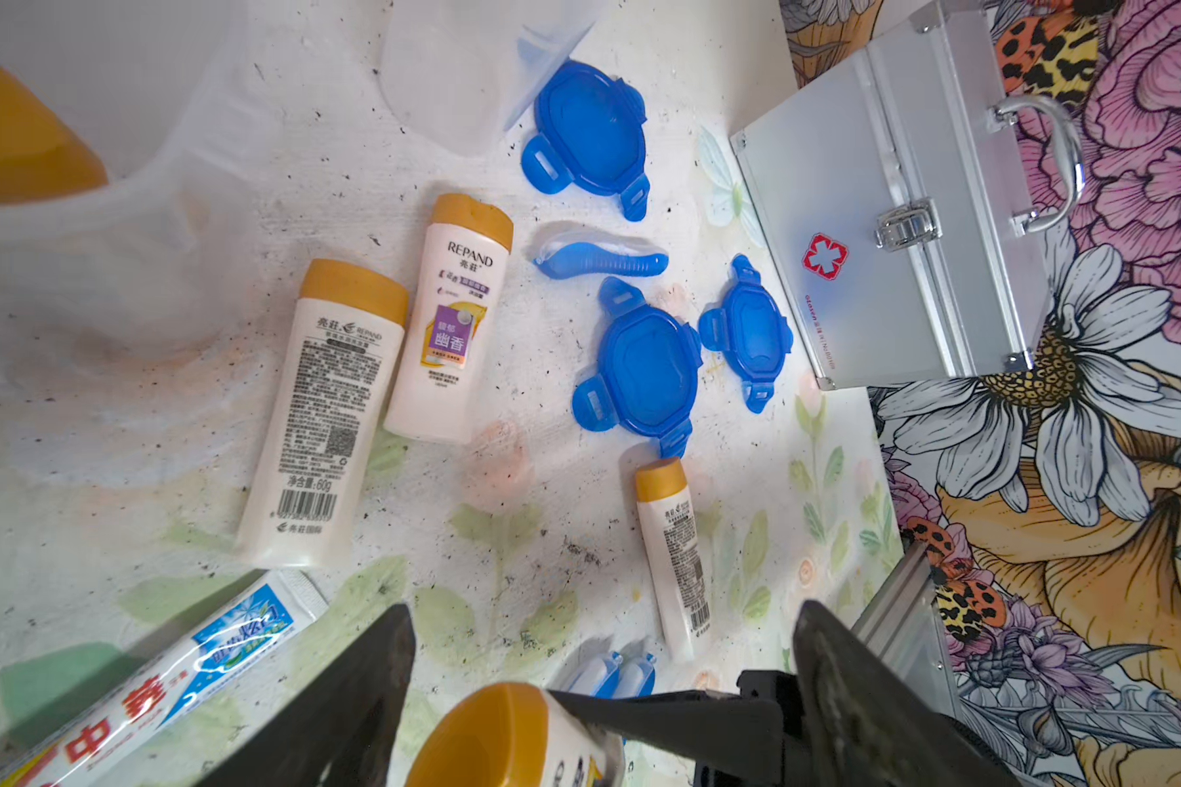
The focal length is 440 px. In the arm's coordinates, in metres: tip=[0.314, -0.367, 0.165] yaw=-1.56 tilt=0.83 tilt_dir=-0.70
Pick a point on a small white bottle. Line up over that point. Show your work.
Small white bottle: at (664, 504)
Spot straight below the gripper: (428, 523)
Gap right in the picture ≈ 0.141 m
Gap up in the picture ≈ 0.000 m
Picture right, in the arm's axes = (cos(yaw), sin(yaw)) = (cos(-1.56), sin(-1.56)) = (0.011, -1.000)
Picture up, in the arm's axes = (-sin(yaw), cos(yaw)) = (1.000, 0.011)
Move = gap right × picture right + gap up × picture up = 0.141 × (0.011, -1.000) + 0.000 × (1.000, 0.011) = (0.002, -0.141) m
New position = tip + move = (0.314, -0.367) + (0.002, -0.141) = (0.316, -0.508) m
Length of the move = √(0.002² + (-0.141)²) = 0.141 m
Lined up to begin with (within 0.02 m)? 0.141 ≥ 0.02, so no
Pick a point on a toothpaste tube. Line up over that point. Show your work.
Toothpaste tube: at (279, 605)
Spot straight below the gripper: (428, 523)
Gap right in the picture ≈ -0.058 m
Gap up in the picture ≈ -0.023 m
Picture right, in the arm's axes = (cos(yaw), sin(yaw)) = (cos(-1.56), sin(-1.56)) = (0.011, -1.000)
Picture up, in the arm's axes = (-sin(yaw), cos(yaw)) = (1.000, 0.011)
Move = gap right × picture right + gap up × picture up = -0.058 × (0.011, -1.000) + (-0.023) × (1.000, 0.011) = (-0.024, 0.058) m
New position = tip + move = (0.314, -0.367) + (-0.024, 0.058) = (0.290, -0.309) m
Length of the move = √((-0.024)² + 0.058²) = 0.063 m
Lined up to begin with (within 0.02 m)? 0.063 ≥ 0.02, so no
